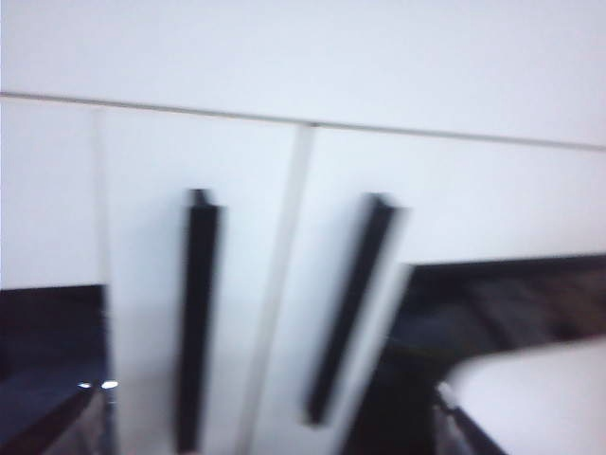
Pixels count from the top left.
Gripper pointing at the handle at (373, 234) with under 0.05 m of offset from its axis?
yes
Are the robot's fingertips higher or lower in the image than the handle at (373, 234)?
lower
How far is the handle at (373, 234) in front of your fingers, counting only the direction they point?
9.9 cm
